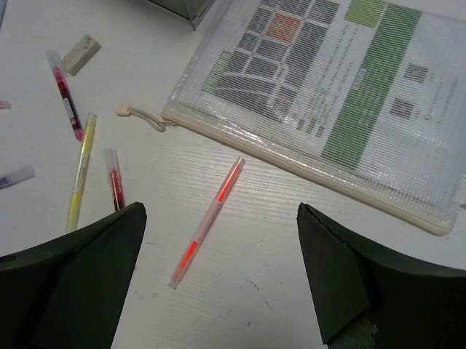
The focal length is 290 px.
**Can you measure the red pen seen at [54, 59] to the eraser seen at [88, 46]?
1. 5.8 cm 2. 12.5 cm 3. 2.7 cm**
1

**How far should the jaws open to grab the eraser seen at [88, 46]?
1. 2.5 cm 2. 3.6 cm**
1

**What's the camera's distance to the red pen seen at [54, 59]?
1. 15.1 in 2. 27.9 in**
1

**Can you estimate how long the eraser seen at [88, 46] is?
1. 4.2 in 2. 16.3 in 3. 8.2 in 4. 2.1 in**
4

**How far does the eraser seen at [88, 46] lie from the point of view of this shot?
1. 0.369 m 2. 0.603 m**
1

